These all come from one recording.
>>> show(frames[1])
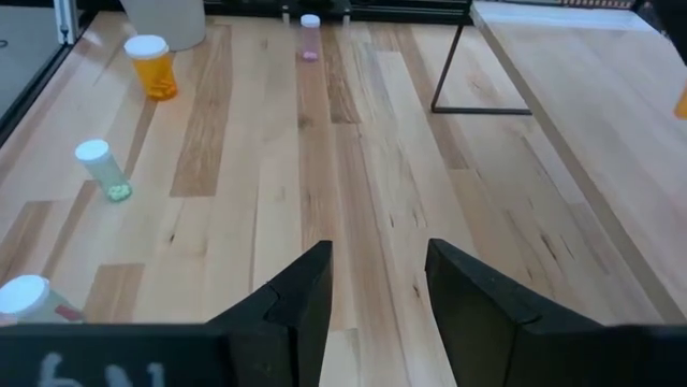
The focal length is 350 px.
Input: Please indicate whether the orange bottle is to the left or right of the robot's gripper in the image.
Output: left
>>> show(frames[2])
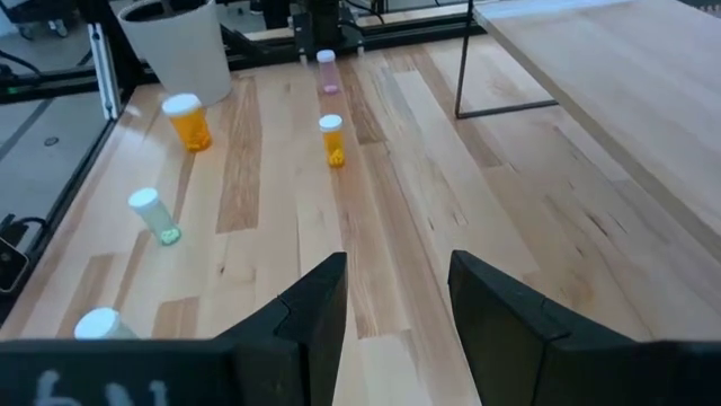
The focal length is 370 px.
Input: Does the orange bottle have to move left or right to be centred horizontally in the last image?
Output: right
